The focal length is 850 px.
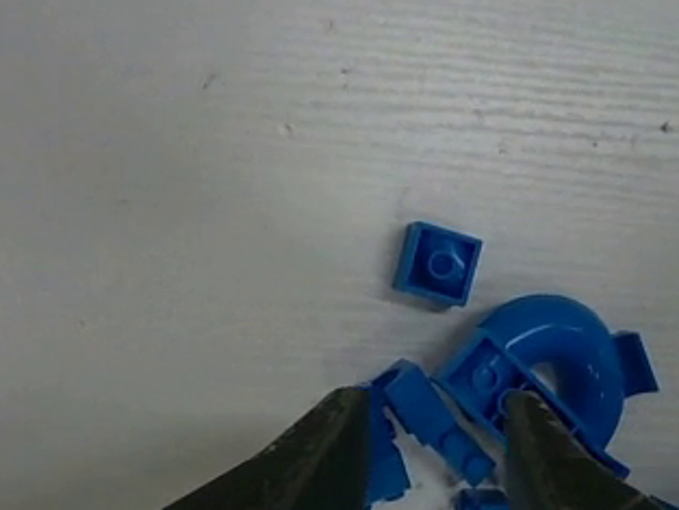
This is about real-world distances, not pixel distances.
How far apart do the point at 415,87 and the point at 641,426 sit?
10.0 centimetres

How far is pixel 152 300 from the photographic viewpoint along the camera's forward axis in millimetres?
189

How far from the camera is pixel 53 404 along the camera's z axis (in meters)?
0.186

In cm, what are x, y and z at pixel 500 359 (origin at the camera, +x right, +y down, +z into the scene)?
(3.5, 2.3, 18.0)

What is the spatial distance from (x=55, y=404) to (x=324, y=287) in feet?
0.200

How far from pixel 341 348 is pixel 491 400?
1.43 inches

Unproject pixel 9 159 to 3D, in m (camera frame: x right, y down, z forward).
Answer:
(-0.066, -0.019, 0.186)

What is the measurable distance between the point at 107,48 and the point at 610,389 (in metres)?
0.134

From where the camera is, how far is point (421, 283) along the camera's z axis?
0.629 feet

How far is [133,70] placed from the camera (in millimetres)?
190

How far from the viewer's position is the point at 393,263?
0.644 feet

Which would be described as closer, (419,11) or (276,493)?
(276,493)

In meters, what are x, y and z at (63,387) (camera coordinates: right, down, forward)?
(-0.057, 0.028, 0.187)

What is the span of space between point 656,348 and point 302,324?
0.089 m

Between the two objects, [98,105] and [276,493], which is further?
[98,105]

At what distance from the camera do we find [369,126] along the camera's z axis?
0.196 m

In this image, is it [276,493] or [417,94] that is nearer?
[276,493]

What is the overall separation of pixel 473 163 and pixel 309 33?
0.047 metres

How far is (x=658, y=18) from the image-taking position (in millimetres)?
207

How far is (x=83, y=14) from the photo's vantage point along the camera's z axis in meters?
0.189

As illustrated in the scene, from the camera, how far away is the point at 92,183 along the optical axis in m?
0.188
